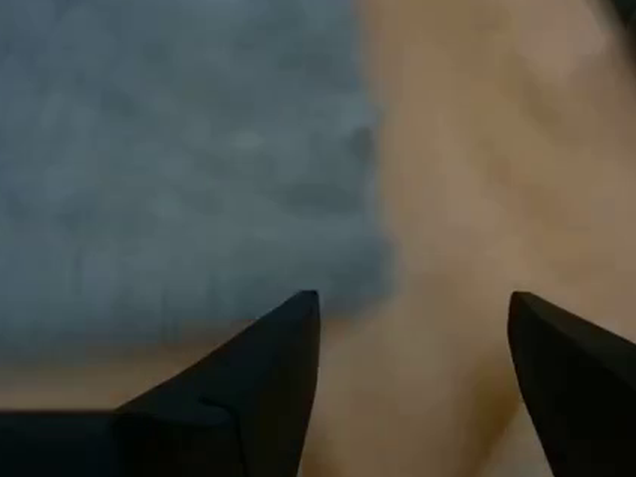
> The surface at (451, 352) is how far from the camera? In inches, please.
6.0 in
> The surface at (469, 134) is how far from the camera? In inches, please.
7.1 in
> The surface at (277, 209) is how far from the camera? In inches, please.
6.3 in
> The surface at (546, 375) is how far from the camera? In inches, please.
3.3 in
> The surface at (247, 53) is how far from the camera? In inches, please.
6.9 in
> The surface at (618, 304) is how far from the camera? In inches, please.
6.6 in
